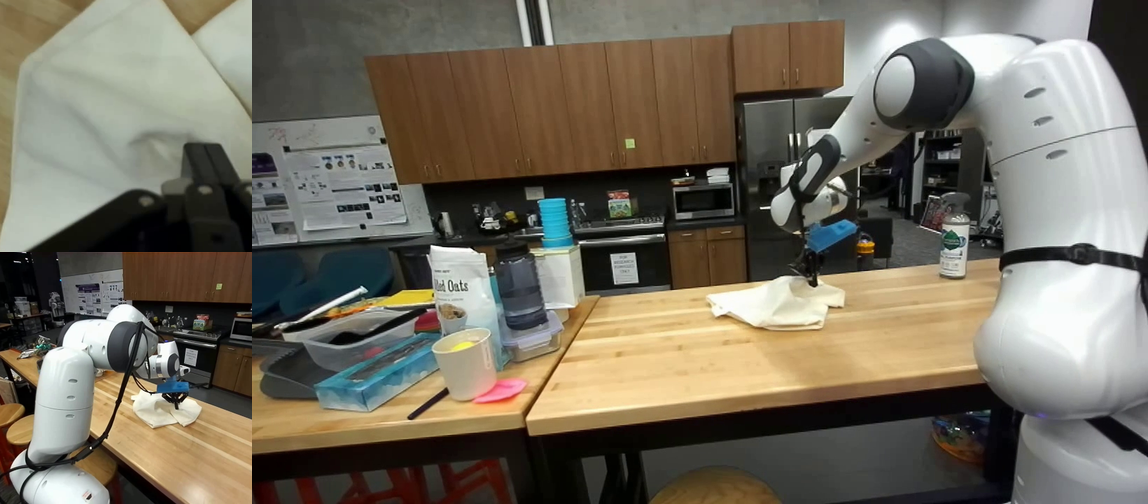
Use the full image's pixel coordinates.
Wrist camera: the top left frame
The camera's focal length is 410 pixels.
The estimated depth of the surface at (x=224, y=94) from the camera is eight inches.
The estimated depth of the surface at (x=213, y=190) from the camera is five inches.
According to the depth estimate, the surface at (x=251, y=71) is eight inches from the camera.
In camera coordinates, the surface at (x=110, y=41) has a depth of eight inches.
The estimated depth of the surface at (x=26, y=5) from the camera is nine inches.
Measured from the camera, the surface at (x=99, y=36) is eight inches away.
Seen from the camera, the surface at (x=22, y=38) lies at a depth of nine inches.
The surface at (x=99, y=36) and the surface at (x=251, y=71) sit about three inches from each other.
